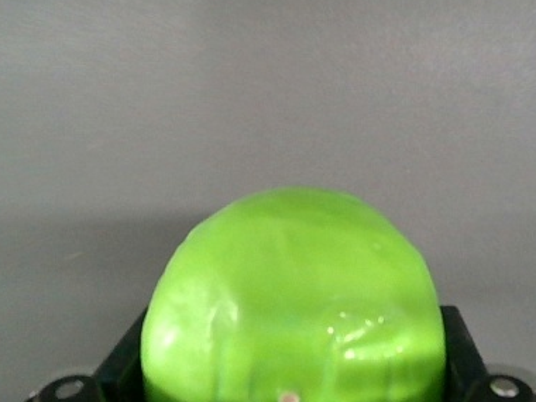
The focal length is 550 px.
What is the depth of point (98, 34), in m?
0.298
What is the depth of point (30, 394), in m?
0.313
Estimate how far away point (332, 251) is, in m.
0.131
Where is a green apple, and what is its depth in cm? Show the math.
Location: (292, 340)
Endpoints: (143, 332), (442, 332)
Apparent size = 442 - 143 = 299 px
Actual size: about 7.0 cm
Distance = focal length * actual size / apparent size = 550 * 7.0 / 299 = 12.9 cm
